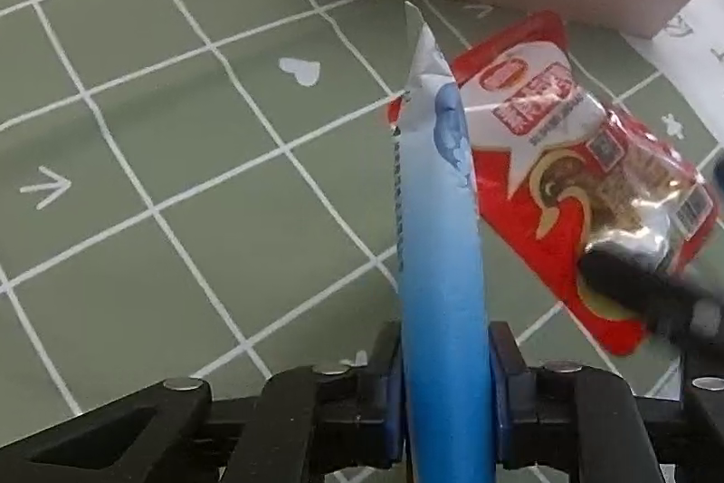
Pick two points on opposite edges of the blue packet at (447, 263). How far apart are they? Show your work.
Real size ≈ 1.6 cm
Edges: (399, 266), (482, 261)
Apparent size = √((482 - 399)² + (266 - 261)²) = 83 px
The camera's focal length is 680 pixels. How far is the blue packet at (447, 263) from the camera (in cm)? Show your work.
Depth = focal length · real size / apparent size = 680 · 1.6 / 83 = 13.1 cm
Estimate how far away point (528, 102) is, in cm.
25.1
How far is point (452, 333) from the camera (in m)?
0.120
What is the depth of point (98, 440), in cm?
7.6
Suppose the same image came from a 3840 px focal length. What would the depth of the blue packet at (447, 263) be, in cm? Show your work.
Depth = focal length · real size / apparent size = 3840 · 1.6 / 83 = 74.0 cm
